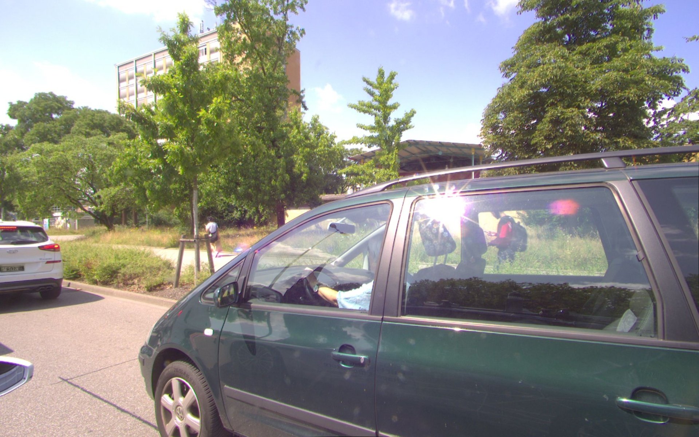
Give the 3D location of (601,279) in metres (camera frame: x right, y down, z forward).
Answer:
(1.75, 0.37, 2.49)

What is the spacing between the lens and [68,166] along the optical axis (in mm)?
28993

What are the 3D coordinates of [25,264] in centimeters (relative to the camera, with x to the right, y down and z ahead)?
(-621, 72, 684)

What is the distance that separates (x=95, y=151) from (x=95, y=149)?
0.86 meters

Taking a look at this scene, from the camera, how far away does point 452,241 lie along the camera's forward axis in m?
1.67

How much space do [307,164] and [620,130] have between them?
1315 cm

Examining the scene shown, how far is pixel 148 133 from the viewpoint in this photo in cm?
713

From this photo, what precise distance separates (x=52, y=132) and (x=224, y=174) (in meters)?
46.5

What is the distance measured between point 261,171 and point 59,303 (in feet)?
41.8

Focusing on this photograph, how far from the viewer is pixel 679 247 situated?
1.13 m

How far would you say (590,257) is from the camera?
1353 millimetres

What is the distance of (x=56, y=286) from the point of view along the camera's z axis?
744 centimetres

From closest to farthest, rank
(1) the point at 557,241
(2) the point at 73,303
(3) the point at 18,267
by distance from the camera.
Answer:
(1) the point at 557,241
(3) the point at 18,267
(2) the point at 73,303

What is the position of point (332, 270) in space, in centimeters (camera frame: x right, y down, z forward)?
(-16, 40, 334)

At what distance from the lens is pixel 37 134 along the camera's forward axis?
48.6 metres

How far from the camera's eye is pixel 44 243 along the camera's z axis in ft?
23.5

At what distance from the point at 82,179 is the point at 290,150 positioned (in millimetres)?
17901

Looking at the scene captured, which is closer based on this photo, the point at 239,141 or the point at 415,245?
the point at 415,245

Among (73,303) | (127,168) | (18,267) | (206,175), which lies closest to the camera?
(18,267)

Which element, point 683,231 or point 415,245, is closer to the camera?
point 683,231

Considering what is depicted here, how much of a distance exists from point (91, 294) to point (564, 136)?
14.6 metres

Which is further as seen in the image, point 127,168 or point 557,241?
point 127,168

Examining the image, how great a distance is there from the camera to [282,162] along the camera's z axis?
61.7 feet
